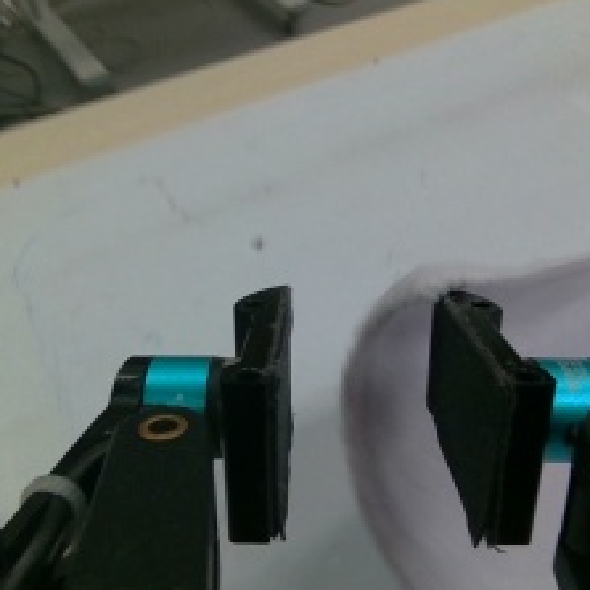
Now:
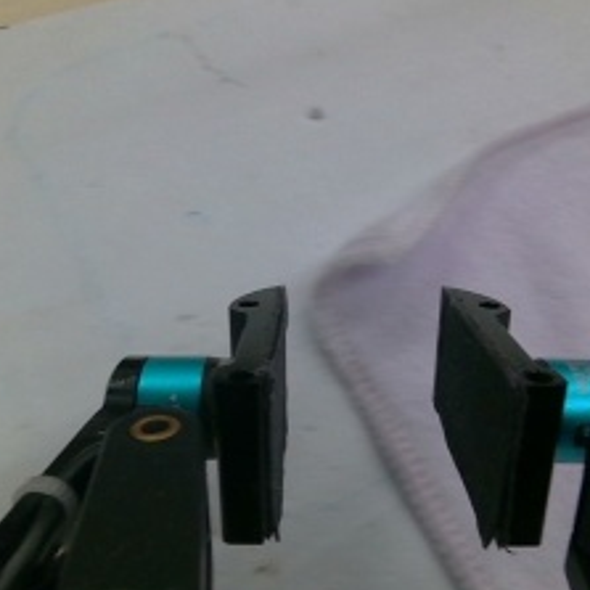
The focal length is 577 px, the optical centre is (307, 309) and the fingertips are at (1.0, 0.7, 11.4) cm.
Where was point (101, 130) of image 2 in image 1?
[85, 267]
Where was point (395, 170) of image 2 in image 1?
[324, 290]
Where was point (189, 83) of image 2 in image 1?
[157, 222]
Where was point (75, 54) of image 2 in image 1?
[70, 201]
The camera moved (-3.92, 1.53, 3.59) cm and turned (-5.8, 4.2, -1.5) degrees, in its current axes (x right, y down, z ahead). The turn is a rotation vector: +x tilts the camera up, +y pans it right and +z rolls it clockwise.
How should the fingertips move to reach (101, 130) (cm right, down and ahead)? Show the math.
In image 1: (85, 267)
Lens distortion: small
Corrected for the turn = (85, 267) rotated by (5.8, -4.2, 1.5) degrees = (34, 199)
Shift in y = 199 - 130 = 69 px
Pixels from centre = 199 - 309 = -110 px
Depth = (focal length × move down - pixels from centre × move ahead) / shift = (577 × 1.53 - (-110) × 3.59) / 69 = (882.81 - (-394.9)) / 69 = 1277.71 / 69 = 18.5 cm
Right of the camera = (x - centre x) × depth / focal length = (101 - 307) × 18.5 / 577 = -6.6 cm
Down from the camera = (y - centre y) × depth / focal length = (130 - 309) × 18.5 / 577 = -5.7 cm
From the fingertips = (right, down, depth) - fingertips = (-6.6, -5.7, 18.5) - (1.0, 0.7, 11.4) = (-7.6, -6.4, 7.1) cm
Is that point where the fingertips would close? no
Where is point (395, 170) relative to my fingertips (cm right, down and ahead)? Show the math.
In image 1: (324, 290)
Lens distortion: small
Corrected for the turn = (324, 290) rotated by (5.8, -4.2, 1.5) degrees = (283, 231)
Shift in x = 283 - 395 = -112 px
Pixels from centre = 283 - 307 = -24 px
Depth = (focal length × move right - pixels from centre × move ahead) / shift = (577 × (-3.92) - (-24) × 3.59) / (-112) = (-2261.84 - (-86.16)) / (-112) = -2175.68 / (-112) = 19.4 cm
Right of the camera = (x - centre x) × depth / focal length = (395 - 307) × 19.4 / 577 = 3.0 cm
Down from the camera = (y - centre y) × depth / focal length = (170 - 309) × 19.4 / 577 = -4.7 cm
From the fingertips = (right, down, depth) - fingertips = (3.0, -4.7, 19.4) - (1.0, 0.7, 11.4) = (2.0, -5.4, 8.0) cm
Is that point where the fingertips would close? no
